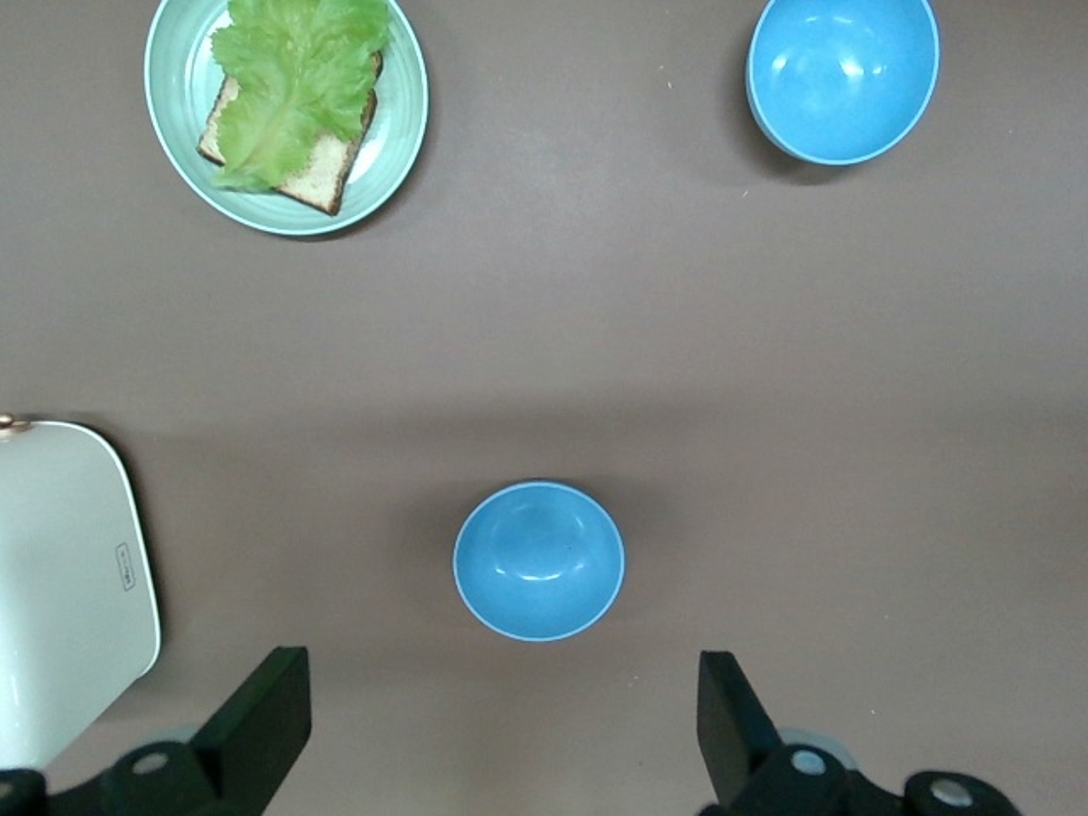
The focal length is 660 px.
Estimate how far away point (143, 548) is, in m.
0.548
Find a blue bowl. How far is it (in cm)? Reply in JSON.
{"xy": [840, 68], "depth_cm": 49.3}
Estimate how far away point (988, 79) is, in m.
0.504
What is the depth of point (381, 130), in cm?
49.3
